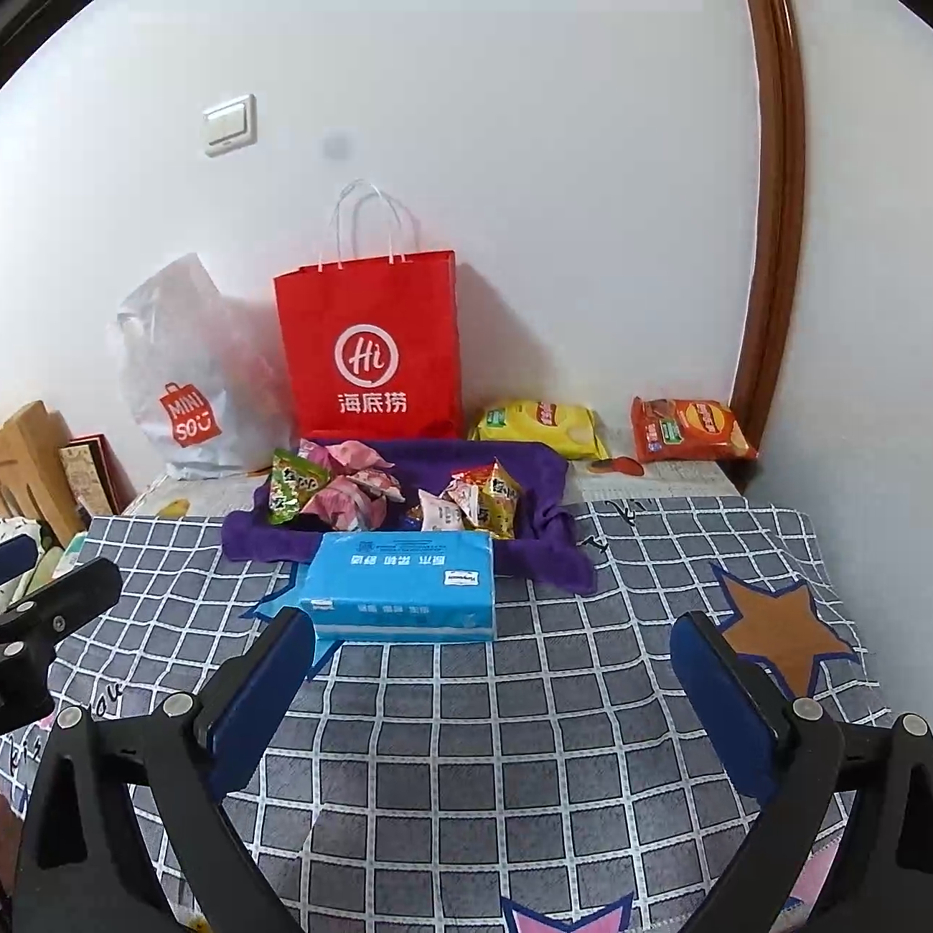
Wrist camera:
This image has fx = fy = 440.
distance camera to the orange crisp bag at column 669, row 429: 24.0 inches
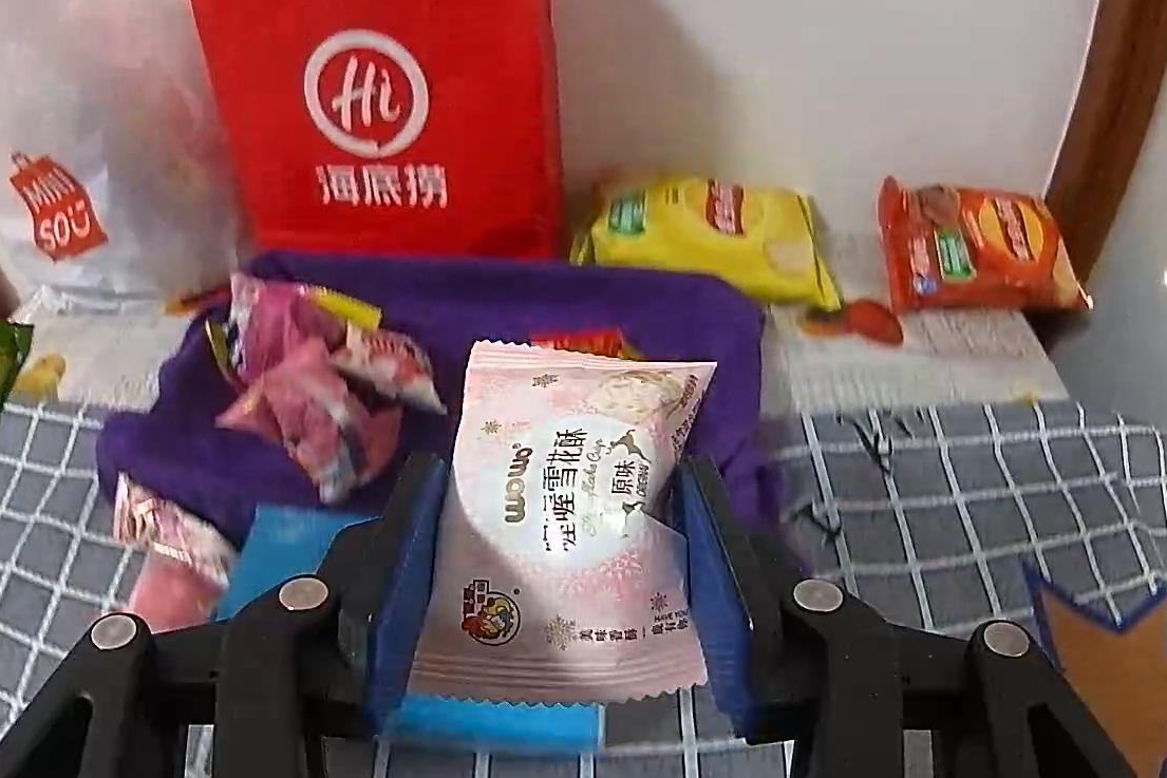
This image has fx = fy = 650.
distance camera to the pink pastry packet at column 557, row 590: 3.8 inches
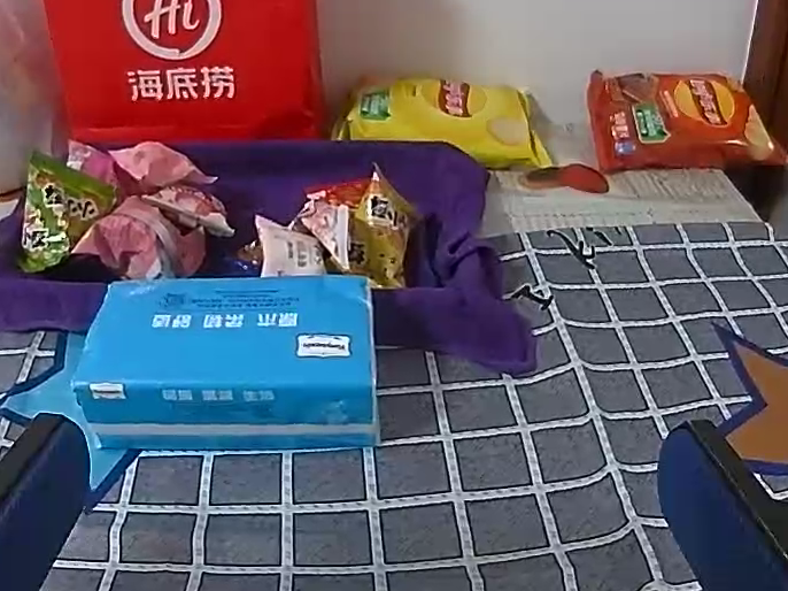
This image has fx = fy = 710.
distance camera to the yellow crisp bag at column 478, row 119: 24.5 inches
